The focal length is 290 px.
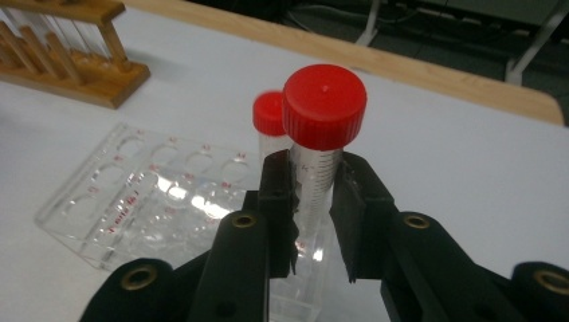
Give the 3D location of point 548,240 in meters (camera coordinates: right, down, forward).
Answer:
(0.207, 0.063, 0.228)

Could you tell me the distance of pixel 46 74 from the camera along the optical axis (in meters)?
0.32

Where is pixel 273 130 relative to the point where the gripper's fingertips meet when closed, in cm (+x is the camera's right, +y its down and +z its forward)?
(-1.4, -2.0, 1.7)

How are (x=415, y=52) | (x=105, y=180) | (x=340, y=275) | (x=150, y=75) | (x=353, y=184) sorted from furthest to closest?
(x=415, y=52) → (x=150, y=75) → (x=340, y=275) → (x=105, y=180) → (x=353, y=184)

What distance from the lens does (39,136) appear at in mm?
286

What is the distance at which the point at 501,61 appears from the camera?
1.51m

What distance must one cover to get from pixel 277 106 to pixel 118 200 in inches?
4.22

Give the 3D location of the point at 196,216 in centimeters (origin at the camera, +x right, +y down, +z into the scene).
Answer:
(-4.8, 3.1, 15.8)

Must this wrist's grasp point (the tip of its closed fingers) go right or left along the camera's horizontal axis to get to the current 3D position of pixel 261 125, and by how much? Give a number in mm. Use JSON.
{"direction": "left", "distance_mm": 19}

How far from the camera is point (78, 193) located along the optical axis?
16.4 centimetres

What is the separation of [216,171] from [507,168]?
27.0 cm

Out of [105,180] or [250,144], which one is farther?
[250,144]

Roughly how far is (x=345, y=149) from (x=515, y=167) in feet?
0.53

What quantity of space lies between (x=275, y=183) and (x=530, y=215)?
26.6cm

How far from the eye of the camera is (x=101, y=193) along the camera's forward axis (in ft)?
0.54

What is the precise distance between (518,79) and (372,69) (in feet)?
4.53

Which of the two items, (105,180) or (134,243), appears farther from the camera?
(105,180)

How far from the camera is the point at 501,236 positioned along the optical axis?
0.23 metres

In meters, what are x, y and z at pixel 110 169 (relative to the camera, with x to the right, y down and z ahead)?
(-0.105, 0.006, 0.176)

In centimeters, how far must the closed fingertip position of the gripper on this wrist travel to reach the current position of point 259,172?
6.4

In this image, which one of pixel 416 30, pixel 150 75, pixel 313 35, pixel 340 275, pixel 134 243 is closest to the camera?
pixel 134 243

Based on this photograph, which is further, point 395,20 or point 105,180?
point 395,20

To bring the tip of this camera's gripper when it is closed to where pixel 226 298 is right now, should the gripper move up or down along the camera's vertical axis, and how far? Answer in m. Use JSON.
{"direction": "down", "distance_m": 0.016}

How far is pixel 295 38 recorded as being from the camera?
45.6 cm

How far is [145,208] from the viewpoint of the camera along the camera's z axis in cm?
16.1

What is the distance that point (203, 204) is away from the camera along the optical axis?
163mm

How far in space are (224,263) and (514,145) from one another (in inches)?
13.42
